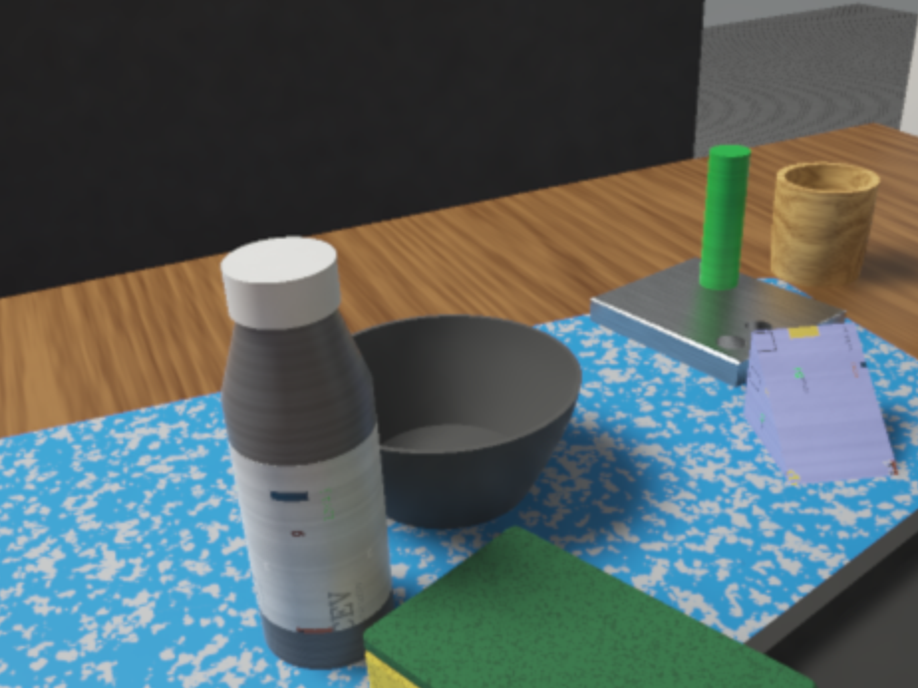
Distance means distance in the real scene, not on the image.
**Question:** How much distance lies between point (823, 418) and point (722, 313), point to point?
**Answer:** 0.101 m.

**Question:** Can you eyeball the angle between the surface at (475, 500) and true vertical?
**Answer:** 25 deg.

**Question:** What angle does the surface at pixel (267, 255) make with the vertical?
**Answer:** 90 deg.

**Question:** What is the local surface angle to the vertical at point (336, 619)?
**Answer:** 0 deg.

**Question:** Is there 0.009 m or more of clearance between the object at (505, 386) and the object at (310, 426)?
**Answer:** Yes.

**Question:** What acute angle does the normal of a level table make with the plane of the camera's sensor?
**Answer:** 27 deg.

